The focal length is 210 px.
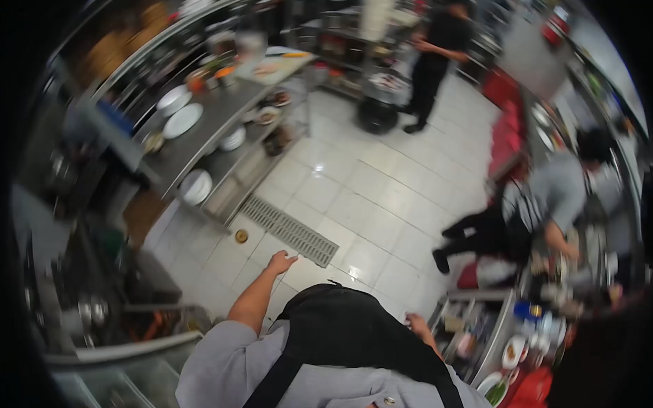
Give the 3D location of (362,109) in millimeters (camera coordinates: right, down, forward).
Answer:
(285, -761, 1575)

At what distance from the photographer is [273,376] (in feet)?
0.516

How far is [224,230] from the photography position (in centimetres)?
142.3

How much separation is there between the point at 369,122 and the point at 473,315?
5.342 ft

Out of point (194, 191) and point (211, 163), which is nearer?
point (194, 191)

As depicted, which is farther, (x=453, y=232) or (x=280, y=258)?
(x=453, y=232)

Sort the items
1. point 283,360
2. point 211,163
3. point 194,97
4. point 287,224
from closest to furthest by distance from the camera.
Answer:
1. point 283,360
2. point 194,97
3. point 211,163
4. point 287,224

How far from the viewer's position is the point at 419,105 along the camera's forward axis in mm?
1528

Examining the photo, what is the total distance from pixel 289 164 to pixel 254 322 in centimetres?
144.4

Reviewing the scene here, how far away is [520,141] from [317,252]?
72.27 inches

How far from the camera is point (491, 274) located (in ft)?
2.817

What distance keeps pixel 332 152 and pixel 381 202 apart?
1.885 ft

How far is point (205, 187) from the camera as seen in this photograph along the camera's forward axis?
1.048 meters

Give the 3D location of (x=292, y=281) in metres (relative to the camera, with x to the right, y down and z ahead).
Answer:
(-0.236, 0.523, 1.363)

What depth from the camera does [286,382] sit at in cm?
15.4

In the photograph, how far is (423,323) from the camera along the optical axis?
22.67 inches

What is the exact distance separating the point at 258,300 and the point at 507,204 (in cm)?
109.0

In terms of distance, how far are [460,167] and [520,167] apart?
0.761 meters

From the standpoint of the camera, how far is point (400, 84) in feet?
4.535

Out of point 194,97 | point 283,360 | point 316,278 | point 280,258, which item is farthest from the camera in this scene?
point 316,278

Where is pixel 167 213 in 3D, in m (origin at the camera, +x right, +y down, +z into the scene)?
(-1.363, 0.064, 1.437)

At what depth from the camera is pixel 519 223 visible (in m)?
0.684

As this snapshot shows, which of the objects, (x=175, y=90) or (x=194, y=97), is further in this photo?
(x=194, y=97)
